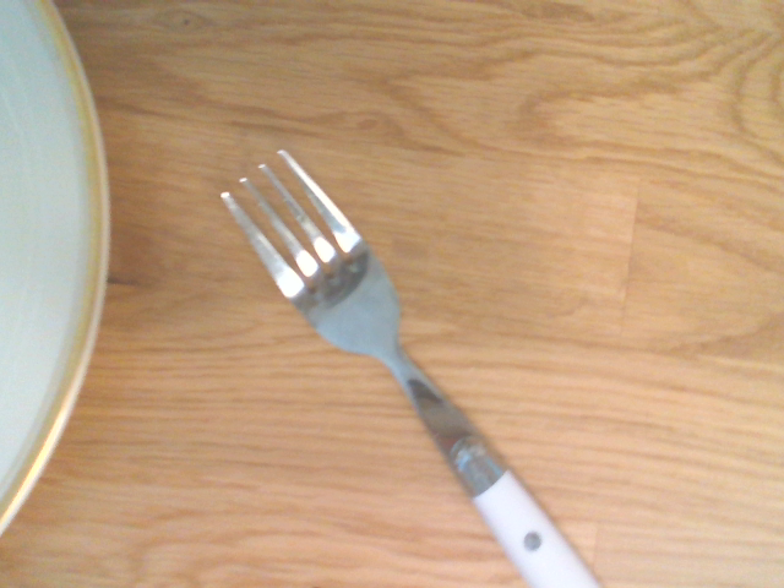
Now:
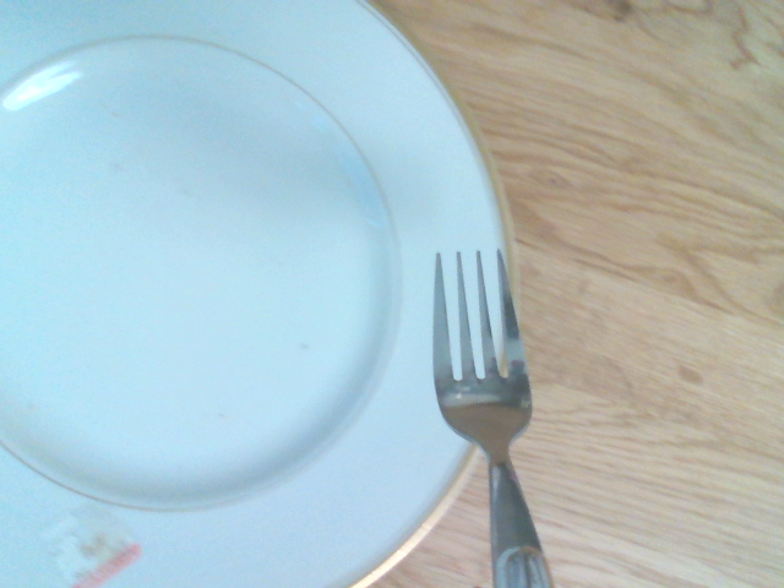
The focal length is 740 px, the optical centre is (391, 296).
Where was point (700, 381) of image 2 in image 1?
[424, 255]
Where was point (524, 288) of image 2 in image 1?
[158, 175]
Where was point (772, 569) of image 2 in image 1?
[576, 490]
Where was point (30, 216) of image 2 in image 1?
out of view
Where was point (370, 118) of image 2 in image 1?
out of view
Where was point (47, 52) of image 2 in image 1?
out of view
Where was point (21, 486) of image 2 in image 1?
out of view
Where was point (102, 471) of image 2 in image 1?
out of view
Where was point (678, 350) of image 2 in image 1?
[390, 221]
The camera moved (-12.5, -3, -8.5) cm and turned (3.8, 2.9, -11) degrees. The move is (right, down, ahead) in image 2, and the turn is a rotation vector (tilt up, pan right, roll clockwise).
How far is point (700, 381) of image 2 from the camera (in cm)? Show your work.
Same point in image 1: (424, 255)
Lens distortion: small
Without the rotation = (424, 255) rotated by (-3.8, -2.9, 11) degrees = (389, 307)
Parallax in x = 389 - 700 = -311 px
Pixels from centre = 389 - 391 = -2 px
Depth = (focal length * move right - pixels from centre * move ahead) / parallax = (740 * (-12.5) - (-2) * (-8.5)) / (-311) = (-9250 - 17) / (-311) = -9267 / (-311) = 29.8 cm
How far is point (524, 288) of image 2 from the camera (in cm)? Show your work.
Same point in image 1: (158, 175)
Lens distortion: small
Without the rotation = (158, 175) rotated by (-3.8, -2.9, 11) degrees = (142, 177)
Parallax in x = 142 - 524 = -382 px
Pixels from centre = 142 - 391 = -249 px
Depth = (focal length * move right - pixels from centre * move ahead) / parallax = (740 * (-12.5) - (-249) * (-8.5)) / (-382) = (-9250 - 2116.5) / (-382) = -11366.5 / (-382) = 29.8 cm
